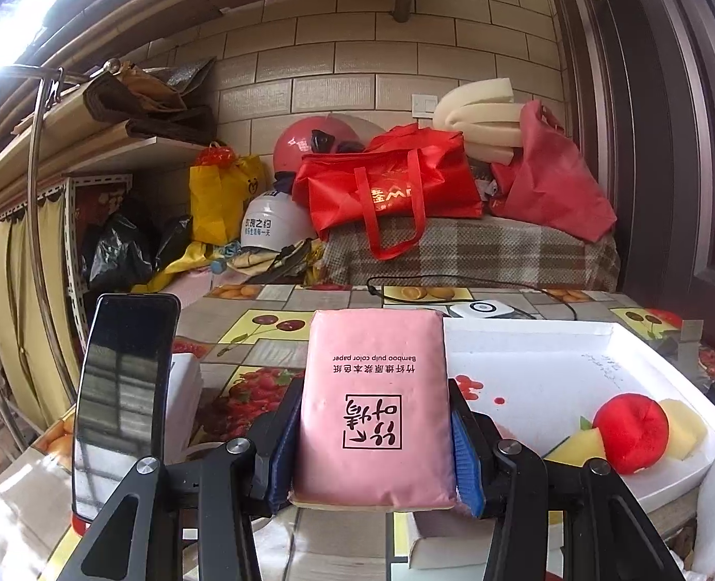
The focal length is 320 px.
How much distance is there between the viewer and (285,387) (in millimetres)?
284

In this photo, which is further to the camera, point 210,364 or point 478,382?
point 210,364

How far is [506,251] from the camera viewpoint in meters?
0.633

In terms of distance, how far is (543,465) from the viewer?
0.063m

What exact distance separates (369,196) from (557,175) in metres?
0.424

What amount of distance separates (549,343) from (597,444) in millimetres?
205

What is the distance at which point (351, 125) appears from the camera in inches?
30.94

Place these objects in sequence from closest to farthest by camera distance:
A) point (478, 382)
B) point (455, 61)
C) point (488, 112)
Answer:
point (478, 382), point (488, 112), point (455, 61)

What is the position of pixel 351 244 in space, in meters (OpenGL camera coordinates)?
(-0.014, 0.099, -0.679)

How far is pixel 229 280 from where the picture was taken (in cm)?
70.6

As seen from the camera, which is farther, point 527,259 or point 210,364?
point 527,259

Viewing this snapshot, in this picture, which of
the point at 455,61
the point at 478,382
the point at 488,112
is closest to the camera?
the point at 478,382

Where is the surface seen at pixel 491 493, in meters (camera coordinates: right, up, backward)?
(0.032, -0.049, -0.060)

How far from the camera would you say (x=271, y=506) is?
63mm

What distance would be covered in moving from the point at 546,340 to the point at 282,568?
1.111 ft

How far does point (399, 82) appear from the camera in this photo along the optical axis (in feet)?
2.774

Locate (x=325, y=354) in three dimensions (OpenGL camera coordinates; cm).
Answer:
(-1.1, -2.1, -10.5)

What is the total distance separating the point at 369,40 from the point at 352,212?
2.274 ft

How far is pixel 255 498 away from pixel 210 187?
789mm

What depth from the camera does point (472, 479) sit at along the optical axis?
0.067 m

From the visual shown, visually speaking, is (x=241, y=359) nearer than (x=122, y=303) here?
No

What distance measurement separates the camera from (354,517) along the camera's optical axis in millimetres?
150

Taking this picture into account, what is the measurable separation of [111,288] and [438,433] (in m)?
0.961
